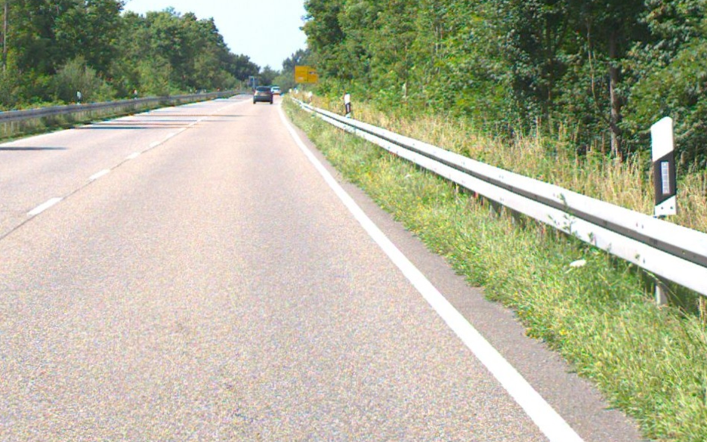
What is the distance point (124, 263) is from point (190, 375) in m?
8.45

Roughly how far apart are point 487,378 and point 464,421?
5.97 ft

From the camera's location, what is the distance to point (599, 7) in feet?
149

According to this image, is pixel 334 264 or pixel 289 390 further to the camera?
pixel 334 264

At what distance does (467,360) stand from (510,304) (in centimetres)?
366

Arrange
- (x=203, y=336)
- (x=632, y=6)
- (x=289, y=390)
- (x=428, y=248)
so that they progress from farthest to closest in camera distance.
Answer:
(x=632, y=6), (x=428, y=248), (x=203, y=336), (x=289, y=390)

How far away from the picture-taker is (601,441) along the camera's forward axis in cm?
1134

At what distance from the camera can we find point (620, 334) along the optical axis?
13.9 m

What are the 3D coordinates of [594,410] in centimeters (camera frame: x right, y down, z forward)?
(115, 90, 1244)

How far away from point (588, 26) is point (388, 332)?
34855mm

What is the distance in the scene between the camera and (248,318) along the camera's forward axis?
56.3 feet

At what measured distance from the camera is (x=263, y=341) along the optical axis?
15.6 meters

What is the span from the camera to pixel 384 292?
19.5 metres

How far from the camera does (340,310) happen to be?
17994 millimetres

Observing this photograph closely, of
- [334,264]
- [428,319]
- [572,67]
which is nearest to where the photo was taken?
[428,319]

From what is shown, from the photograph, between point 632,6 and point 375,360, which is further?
point 632,6

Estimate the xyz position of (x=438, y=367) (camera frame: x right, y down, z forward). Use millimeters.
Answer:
(465, 798, 14287)

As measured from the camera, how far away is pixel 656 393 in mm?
11865

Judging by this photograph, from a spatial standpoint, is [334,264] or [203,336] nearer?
[203,336]

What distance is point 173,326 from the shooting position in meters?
16.5

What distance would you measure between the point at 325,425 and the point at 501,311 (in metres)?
6.09

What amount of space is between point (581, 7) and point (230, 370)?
32.3 meters

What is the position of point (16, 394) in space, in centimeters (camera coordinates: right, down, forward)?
(-169, 86, 1293)
